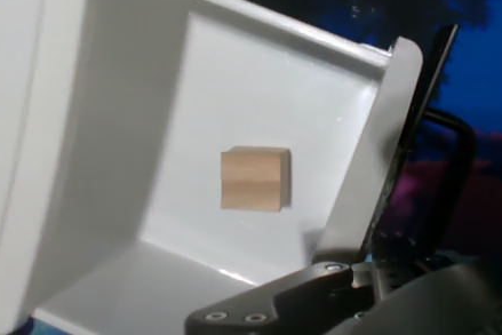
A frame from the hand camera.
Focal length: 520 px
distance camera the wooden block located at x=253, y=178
29.1 centimeters
